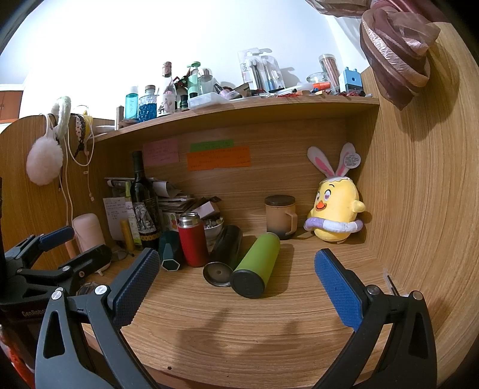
- Which 3D move takes the tan mug seen at column 281, row 217 to the red flask seen at column 190, row 226, stated as camera left/right, up/down and forward/back distances? Round it.
- Left: 9 in; down: 0 in; back: 4 in
- With respect to the camera, is the green cup moved farther or closer when it's brought to the wine bottle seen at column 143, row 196?
- Farther
- Someone wants to drag the wine bottle to the yellow chick plush. Do they drag it right or left in the picture?
- Right
- Is the red flask narrow enough for the jaws at an opening of 5 in? (yes/no)
- Yes
